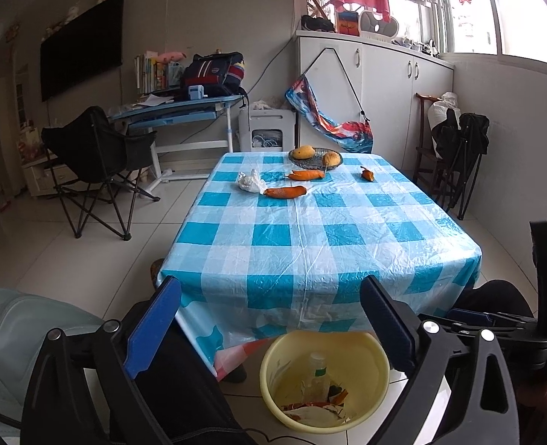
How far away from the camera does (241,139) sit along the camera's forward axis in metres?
1.41

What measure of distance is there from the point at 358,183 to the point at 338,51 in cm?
112.1

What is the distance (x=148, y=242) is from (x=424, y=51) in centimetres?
224.9

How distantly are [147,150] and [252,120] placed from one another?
654 millimetres

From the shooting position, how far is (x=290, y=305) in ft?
0.90

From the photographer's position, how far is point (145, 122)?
1107 millimetres

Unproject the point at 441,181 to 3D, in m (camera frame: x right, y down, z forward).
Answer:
(1.133, -0.261, 1.249)

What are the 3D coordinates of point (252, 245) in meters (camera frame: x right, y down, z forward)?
(-0.028, 0.031, 0.314)

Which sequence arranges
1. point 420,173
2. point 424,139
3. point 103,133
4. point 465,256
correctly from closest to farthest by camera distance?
point 465,256 → point 103,133 → point 424,139 → point 420,173

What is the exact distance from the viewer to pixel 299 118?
1.34 meters

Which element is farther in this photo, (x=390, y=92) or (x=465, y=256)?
(x=390, y=92)

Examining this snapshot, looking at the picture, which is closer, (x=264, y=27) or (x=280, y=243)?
(x=280, y=243)

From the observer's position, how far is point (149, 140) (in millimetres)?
1031

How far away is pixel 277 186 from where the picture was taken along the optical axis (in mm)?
477

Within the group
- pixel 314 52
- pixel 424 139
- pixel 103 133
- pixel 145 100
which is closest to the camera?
pixel 103 133

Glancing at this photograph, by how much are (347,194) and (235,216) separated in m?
0.23

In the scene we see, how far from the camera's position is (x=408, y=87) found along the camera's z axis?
117.2 cm

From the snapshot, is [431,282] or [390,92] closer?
[431,282]

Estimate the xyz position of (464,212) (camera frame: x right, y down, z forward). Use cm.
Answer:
(119.1, -4.9, 108.5)

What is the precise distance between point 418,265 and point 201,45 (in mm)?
1763

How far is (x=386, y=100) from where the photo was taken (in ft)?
4.07

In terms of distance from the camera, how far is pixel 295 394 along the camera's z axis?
1.424 ft

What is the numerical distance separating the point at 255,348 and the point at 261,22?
1.77 meters
